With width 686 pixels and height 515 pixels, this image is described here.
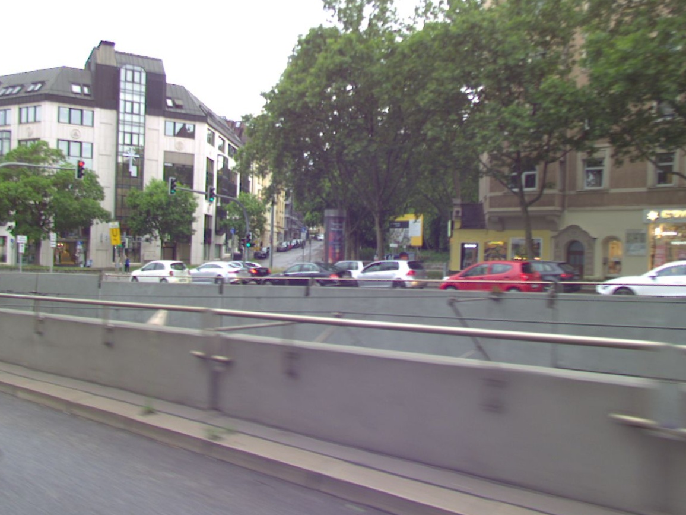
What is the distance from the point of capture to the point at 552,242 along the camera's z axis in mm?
35181

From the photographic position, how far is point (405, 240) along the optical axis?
69.5 m

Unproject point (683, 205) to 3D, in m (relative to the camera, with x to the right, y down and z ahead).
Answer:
(17.24, -2.54, 30.88)

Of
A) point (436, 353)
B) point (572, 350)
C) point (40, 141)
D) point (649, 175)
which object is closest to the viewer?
point (572, 350)

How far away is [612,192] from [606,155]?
202 cm

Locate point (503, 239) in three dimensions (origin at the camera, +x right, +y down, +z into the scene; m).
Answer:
(9.89, -1.08, 37.11)

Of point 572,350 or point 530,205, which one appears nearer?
point 572,350

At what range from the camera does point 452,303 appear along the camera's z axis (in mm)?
11172

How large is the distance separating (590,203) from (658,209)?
136 inches

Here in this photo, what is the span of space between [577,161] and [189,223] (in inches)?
1628

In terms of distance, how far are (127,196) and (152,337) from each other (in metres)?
57.8

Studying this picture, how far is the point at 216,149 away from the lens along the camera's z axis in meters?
77.4

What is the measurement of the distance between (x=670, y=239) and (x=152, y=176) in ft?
178

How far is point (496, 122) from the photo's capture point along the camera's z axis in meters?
25.0

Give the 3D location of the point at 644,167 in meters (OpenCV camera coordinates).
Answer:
(15.95, -4.65, 32.13)

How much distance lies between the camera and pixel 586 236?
111 feet

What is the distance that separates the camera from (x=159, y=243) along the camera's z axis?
6312 cm

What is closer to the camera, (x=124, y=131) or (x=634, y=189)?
(x=634, y=189)

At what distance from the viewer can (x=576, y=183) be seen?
34292mm

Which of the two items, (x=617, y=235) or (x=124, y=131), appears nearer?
(x=617, y=235)

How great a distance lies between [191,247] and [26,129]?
72.8 ft

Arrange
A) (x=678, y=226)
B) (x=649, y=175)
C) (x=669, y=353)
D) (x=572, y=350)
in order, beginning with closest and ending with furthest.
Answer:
(x=669, y=353) < (x=572, y=350) < (x=649, y=175) < (x=678, y=226)

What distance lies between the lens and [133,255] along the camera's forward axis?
6732cm
